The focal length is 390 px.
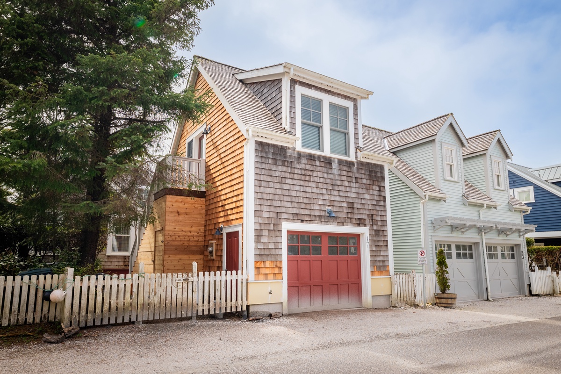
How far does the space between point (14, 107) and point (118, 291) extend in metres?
4.93

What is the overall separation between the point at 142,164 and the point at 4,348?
5.39 metres

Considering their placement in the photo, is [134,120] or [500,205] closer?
[134,120]

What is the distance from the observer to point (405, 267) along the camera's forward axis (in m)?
15.2

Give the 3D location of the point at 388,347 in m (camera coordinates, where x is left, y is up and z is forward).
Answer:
(-2.01, -2.99, 7.21)

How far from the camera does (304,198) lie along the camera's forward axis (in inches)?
460

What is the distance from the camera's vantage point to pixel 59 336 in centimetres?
736

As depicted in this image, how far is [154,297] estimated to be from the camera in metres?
9.16

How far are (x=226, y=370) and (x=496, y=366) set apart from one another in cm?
412

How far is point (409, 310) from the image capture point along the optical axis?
12.4m

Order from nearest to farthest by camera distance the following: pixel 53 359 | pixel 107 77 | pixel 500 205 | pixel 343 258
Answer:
pixel 53 359 < pixel 107 77 < pixel 343 258 < pixel 500 205

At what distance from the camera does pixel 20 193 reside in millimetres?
10602

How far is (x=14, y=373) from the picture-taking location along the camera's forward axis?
556 centimetres

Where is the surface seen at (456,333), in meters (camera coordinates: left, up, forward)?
(-3.92, -3.27, 8.65)

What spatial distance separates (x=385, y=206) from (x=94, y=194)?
9.29 metres

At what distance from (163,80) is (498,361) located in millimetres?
10721

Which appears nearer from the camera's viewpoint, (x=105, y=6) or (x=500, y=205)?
(x=105, y=6)

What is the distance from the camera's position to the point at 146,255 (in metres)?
14.3

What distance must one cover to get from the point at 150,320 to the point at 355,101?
373 inches

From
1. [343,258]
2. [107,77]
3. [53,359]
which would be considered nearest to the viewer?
[53,359]

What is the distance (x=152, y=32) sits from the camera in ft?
36.4

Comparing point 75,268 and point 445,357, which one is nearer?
point 445,357

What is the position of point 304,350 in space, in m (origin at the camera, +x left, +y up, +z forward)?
(-0.42, -2.93, 6.92)
